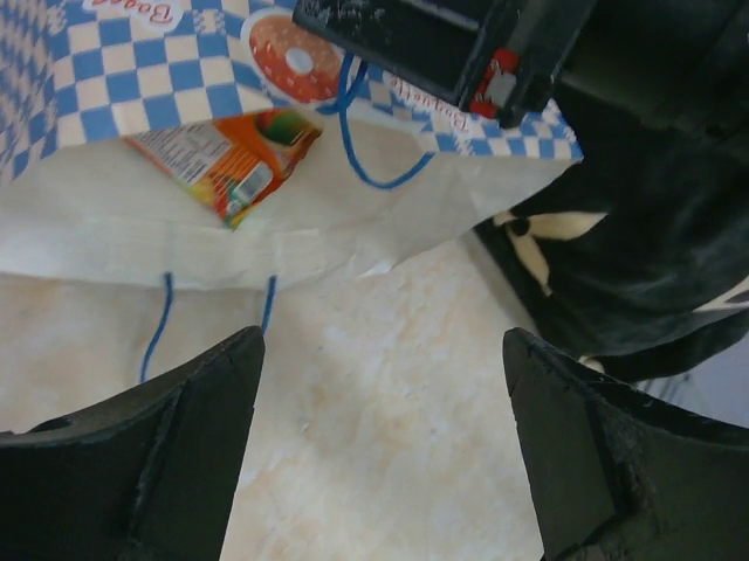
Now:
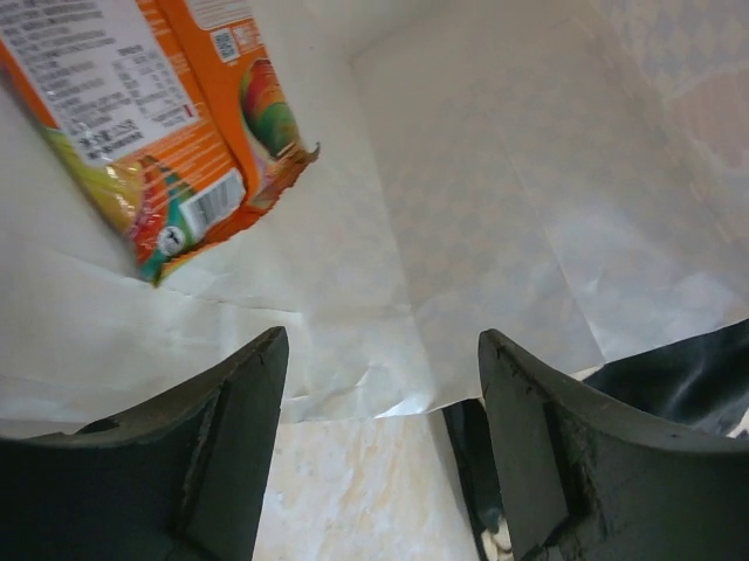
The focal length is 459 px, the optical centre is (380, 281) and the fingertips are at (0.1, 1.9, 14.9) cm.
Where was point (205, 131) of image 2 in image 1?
[238, 149]
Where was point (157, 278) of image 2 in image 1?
[233, 226]
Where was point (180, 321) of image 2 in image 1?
[251, 244]
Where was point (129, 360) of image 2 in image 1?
[228, 265]
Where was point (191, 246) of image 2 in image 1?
[244, 207]
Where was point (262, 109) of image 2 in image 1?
[271, 123]
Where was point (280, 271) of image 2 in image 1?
[303, 208]
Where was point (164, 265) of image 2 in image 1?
[232, 219]
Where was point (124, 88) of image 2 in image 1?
[193, 146]
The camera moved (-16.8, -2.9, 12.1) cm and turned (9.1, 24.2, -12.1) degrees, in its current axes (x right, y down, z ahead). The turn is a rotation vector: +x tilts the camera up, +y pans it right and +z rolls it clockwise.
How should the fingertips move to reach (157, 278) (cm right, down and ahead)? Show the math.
Match in image 1: (233, 226)
Lens distortion: small
Corrected for the turn = (233, 226) rotated by (-9.1, -24.2, 12.1) degrees = (-14, 234)
Shift in x = -14 - 157 = -171 px
Pixels from centre = -14 - 380 = -394 px
Depth = (focal length * move right - pixels from centre * move ahead) / shift = (459 * (-16.8) - (-394) * 12.1) / (-171) = (-7711.2 - (-4767.4)) / (-171) = -2943.8 / (-171) = 17.2 cm
Right of the camera = (x - centre x) * depth / focal length = (157 - 380) * 17.2 / 459 = -8.4 cm
Down from the camera = (y - centre y) * depth / focal length = (278 - 281) * 17.2 / 459 = -0.1 cm
Offset = (right, down, depth) - fingertips = (-8.4, -0.1, 17.2) - (0.1, 1.9, 14.9) = (-8.5, -2.0, 2.3) cm
Is that point where the fingertips would close? no
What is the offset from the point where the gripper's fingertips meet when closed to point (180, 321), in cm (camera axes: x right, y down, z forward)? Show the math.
Match in image 1: (251, 244)
Lens distortion: small
Corrected for the turn = (251, 244) rotated by (-9.1, -24.2, 12.1) degrees = (6, 261)
Shift in x = 6 - 180 = -174 px
Pixels from centre = 6 - 380 = -374 px
Depth = (focal length * move right - pixels from centre * move ahead) / shift = (459 * (-16.8) - (-374) * 12.1) / (-174) = (-7711.2 - (-4525.4)) / (-174) = -3185.8 / (-174) = 18.3 cm
Right of the camera = (x - centre x) * depth / focal length = (180 - 380) * 18.3 / 459 = -8.0 cm
Down from the camera = (y - centre y) * depth / focal length = (321 - 281) * 18.3 / 459 = 1.6 cm
Offset = (right, down, depth) - fingertips = (-8.0, 1.6, 18.3) - (0.1, 1.9, 14.9) = (-8.1, -0.3, 3.4) cm
Is that point where the fingertips would close? no
